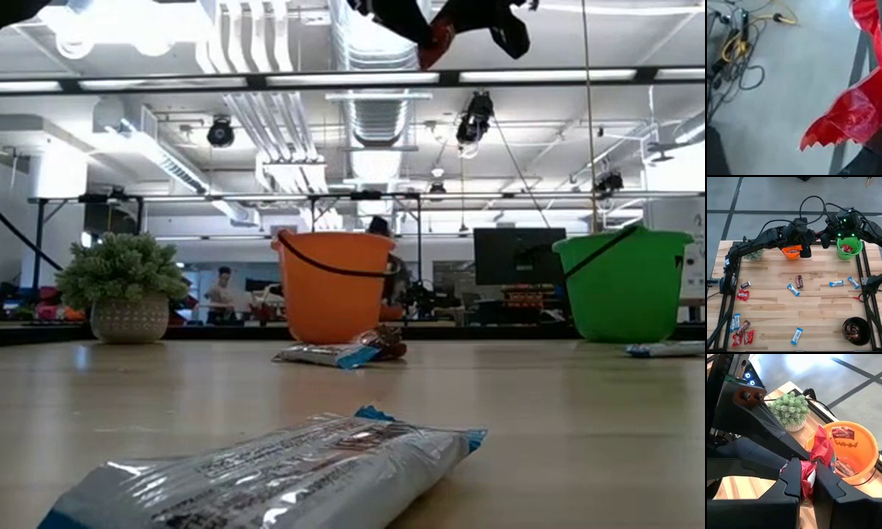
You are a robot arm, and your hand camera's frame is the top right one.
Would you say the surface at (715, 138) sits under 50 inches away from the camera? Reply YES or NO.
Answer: NO
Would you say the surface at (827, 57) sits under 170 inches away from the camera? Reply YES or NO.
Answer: YES
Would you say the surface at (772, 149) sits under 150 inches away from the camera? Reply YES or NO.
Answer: YES
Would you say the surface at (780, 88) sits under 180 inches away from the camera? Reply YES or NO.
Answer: YES
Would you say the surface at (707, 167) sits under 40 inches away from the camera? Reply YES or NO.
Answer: NO
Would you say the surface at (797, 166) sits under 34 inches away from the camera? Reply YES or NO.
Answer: NO
